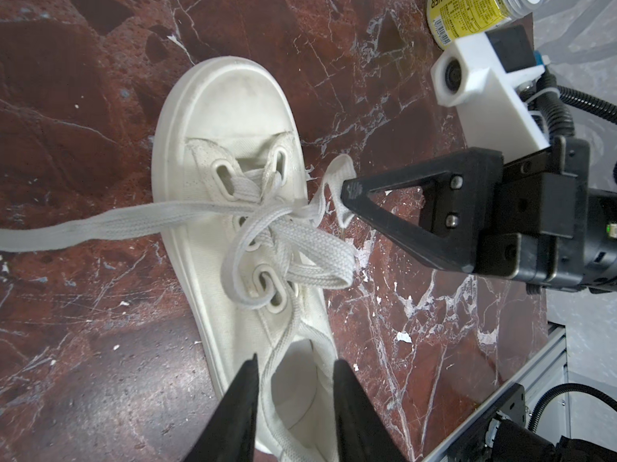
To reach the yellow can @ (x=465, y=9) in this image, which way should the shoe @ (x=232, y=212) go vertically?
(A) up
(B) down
A
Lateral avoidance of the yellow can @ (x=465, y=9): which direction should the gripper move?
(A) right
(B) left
B
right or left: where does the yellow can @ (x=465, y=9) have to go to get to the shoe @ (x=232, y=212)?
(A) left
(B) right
A
